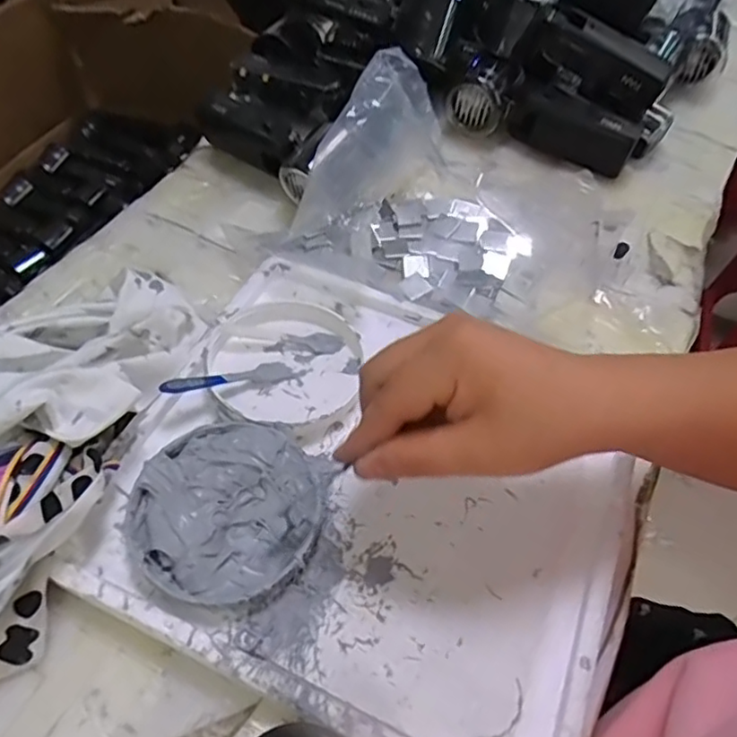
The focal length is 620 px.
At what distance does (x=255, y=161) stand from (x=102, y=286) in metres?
0.17

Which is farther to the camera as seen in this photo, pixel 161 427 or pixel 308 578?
pixel 161 427

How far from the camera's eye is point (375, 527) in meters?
0.34

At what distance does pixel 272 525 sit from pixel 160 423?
97 millimetres

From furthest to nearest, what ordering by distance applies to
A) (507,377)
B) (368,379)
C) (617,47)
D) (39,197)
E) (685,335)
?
1. (39,197)
2. (617,47)
3. (685,335)
4. (368,379)
5. (507,377)

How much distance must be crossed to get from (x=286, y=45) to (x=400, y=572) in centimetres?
46.9

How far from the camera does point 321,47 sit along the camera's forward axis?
565 mm

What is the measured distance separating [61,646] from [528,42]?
21.66 inches

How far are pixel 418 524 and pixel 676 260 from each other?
0.31 m

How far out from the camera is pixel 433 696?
11.38 inches

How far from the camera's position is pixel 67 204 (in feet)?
3.10

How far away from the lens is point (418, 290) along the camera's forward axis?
473mm

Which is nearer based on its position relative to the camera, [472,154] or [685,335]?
[685,335]

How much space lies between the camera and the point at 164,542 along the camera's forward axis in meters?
0.32

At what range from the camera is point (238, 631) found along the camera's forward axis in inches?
11.82

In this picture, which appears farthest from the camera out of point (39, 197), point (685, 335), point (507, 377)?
point (39, 197)

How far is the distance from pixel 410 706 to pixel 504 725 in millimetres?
43

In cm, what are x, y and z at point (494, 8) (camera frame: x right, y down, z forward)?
(11.7, -33.3, 57.5)

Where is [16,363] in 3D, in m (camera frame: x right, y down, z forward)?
(-0.206, -0.003, 0.361)

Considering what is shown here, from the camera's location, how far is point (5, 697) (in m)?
0.29

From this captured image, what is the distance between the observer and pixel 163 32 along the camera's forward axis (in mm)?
883

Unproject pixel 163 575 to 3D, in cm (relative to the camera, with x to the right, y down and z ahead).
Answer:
(-10.3, 10.4, 31.1)

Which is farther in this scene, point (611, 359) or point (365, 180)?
point (365, 180)
